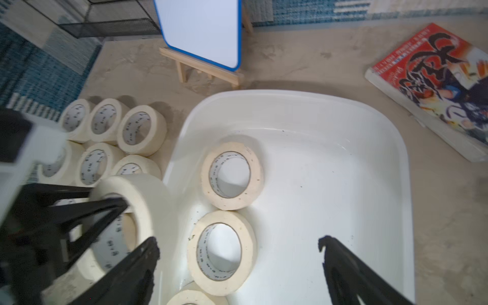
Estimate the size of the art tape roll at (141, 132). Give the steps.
Real size ≈ 11.2 cm
Opposite edges: (131, 153), (153, 109)
Size in the image = √((153 - 131)² + (153 - 109)²) = 49 px
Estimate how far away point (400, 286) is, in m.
0.183
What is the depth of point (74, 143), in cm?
47.4
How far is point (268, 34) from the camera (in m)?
0.442
